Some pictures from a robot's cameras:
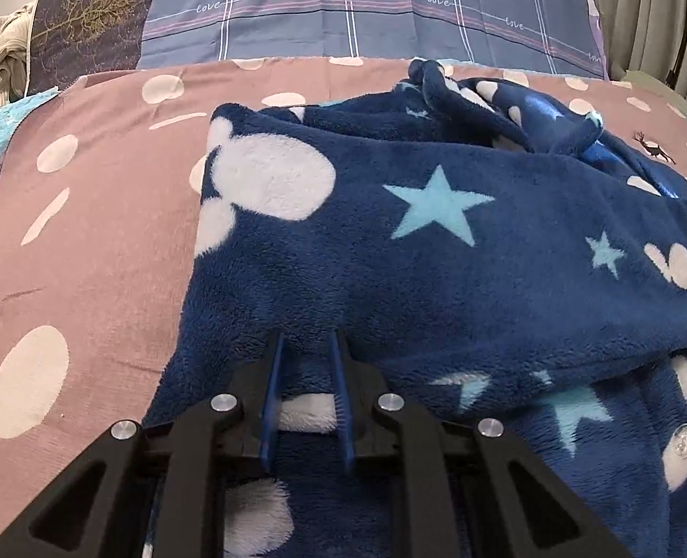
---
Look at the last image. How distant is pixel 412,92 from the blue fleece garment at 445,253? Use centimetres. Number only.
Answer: 14.9
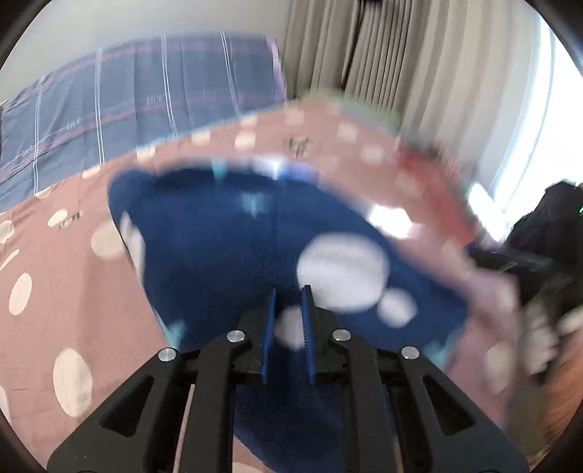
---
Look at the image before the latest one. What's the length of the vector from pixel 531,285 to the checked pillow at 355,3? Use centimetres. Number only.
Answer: 81.0
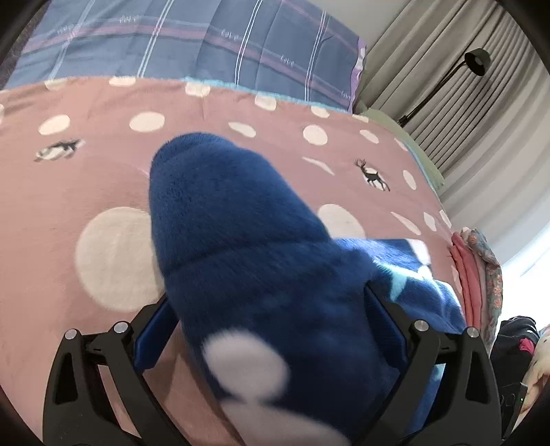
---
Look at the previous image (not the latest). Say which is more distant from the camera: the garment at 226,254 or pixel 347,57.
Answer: pixel 347,57
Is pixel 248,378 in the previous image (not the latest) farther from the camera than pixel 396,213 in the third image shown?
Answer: No.
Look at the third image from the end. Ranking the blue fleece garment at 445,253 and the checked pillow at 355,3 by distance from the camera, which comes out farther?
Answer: checked pillow
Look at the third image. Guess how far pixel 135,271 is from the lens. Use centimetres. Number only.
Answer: 11.3
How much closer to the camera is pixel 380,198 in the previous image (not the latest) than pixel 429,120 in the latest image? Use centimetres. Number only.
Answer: 44.0
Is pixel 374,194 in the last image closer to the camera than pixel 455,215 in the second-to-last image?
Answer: No.
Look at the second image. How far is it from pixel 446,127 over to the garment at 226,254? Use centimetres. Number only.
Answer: 113.0
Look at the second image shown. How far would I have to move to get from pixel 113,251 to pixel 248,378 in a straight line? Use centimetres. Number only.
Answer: 26.4
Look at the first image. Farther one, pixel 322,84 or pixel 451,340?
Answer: pixel 322,84
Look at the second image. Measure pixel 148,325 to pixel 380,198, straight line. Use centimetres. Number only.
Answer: 35.4
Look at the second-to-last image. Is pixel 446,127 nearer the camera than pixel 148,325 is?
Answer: No.
